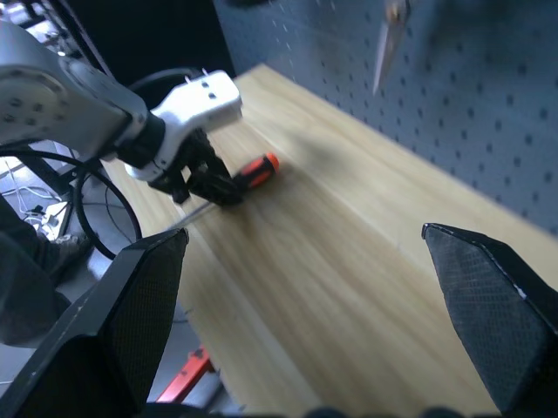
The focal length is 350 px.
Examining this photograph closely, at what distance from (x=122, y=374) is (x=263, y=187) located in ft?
1.093

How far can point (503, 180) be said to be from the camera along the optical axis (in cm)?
29.2

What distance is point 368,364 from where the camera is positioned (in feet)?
0.854

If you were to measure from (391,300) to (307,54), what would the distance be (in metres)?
0.318

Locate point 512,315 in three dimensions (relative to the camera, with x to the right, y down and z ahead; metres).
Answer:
(0.047, 0.021, 0.067)

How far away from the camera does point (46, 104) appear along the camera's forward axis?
217 millimetres

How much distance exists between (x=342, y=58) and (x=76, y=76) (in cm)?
27.0

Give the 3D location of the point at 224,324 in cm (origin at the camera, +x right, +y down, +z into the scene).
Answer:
(-4.5, 10.3, 30.5)

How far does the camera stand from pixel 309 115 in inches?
17.79

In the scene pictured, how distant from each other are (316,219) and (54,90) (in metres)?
0.241

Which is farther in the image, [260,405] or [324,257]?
[324,257]

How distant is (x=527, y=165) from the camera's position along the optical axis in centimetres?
26.5

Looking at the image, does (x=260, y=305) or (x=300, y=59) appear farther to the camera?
(x=300, y=59)

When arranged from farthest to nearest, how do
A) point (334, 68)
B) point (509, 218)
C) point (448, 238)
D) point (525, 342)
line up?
point (334, 68), point (509, 218), point (448, 238), point (525, 342)

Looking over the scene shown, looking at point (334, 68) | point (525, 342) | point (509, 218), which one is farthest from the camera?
point (334, 68)

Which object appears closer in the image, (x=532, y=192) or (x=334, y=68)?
(x=532, y=192)

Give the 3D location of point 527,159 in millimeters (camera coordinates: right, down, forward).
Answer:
(195, -38, 262)

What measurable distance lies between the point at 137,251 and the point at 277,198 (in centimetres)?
30.2

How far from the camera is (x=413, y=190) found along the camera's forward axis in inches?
13.48

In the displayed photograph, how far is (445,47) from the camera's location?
0.264m

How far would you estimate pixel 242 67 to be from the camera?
2.093ft

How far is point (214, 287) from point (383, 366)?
0.162 metres

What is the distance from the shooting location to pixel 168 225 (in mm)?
390
